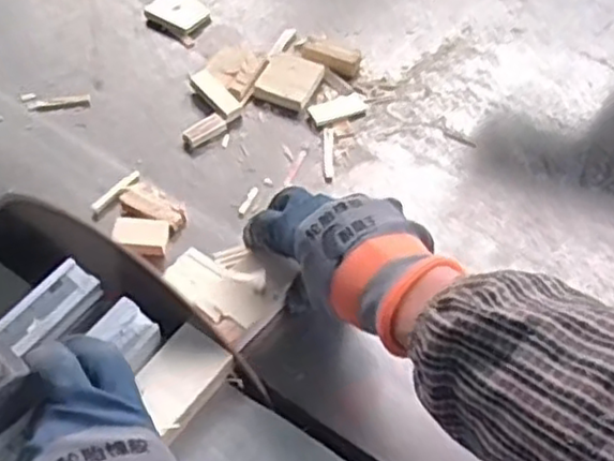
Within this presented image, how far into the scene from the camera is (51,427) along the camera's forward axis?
388mm

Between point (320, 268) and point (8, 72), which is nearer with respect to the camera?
point (320, 268)

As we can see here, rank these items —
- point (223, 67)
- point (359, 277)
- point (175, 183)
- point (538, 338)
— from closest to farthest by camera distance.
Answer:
point (538, 338) → point (359, 277) → point (175, 183) → point (223, 67)

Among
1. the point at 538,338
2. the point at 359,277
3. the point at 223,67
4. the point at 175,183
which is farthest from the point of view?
the point at 223,67

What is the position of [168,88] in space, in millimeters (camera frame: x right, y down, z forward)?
(-124, -128, 675)

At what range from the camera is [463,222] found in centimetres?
60.2

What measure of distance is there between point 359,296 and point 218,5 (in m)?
0.418

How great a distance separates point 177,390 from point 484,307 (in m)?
0.210

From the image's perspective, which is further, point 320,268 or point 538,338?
point 320,268

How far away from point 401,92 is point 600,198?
0.198 m

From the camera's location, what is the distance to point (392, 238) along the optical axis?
460 millimetres

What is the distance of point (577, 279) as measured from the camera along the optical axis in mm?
569

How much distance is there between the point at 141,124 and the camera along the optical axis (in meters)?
0.648

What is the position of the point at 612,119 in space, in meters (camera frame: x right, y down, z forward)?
(0.276, -0.100, 0.670)

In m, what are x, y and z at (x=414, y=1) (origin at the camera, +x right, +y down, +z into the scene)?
(0.110, -0.234, 0.762)

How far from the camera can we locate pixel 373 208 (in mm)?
477

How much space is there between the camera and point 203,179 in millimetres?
611

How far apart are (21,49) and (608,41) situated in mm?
561

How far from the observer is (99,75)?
686mm

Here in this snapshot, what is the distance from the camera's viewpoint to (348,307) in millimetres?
455

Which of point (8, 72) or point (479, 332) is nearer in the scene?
point (479, 332)

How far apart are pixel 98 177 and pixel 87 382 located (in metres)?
0.250

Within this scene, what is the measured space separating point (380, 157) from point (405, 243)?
19.1 centimetres
